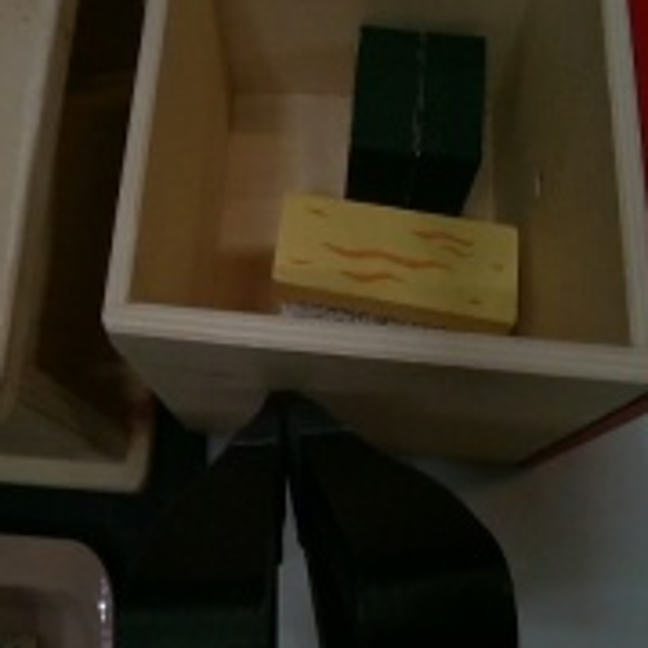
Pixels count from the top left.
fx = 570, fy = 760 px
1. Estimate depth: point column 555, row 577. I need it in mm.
198
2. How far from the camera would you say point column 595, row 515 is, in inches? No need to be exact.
8
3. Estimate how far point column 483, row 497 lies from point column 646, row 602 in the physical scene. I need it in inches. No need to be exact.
2
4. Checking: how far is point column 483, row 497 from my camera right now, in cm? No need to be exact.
20
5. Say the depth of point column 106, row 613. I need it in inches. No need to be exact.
8
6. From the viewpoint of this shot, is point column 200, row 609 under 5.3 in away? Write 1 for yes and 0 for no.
1
